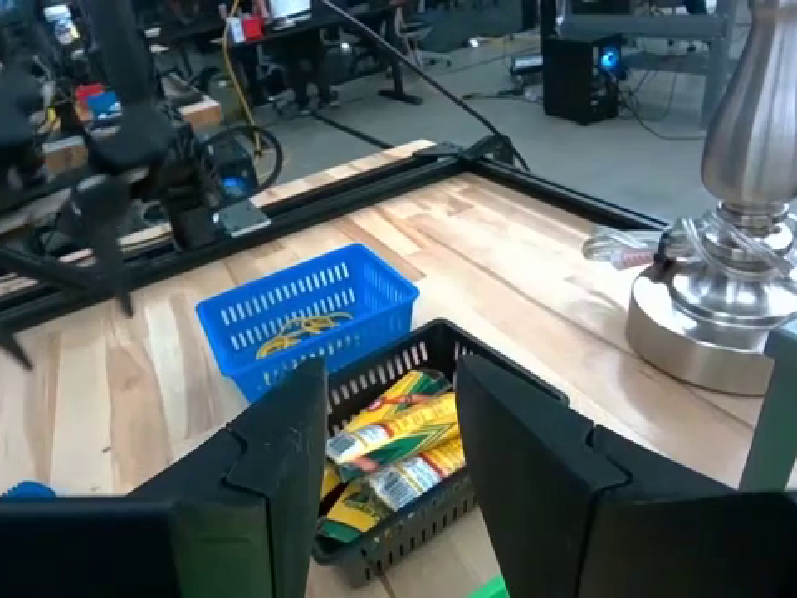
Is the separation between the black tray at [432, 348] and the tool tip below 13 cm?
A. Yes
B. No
B. No
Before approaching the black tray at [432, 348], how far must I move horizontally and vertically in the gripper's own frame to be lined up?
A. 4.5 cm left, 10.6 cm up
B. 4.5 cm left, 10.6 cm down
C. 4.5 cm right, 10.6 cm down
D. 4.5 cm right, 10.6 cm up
C. 4.5 cm right, 10.6 cm down
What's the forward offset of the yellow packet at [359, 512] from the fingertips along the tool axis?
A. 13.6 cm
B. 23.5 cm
A. 13.6 cm
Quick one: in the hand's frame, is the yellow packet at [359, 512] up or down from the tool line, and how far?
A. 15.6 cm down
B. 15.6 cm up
A. 15.6 cm down
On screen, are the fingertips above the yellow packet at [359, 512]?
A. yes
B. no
A. yes
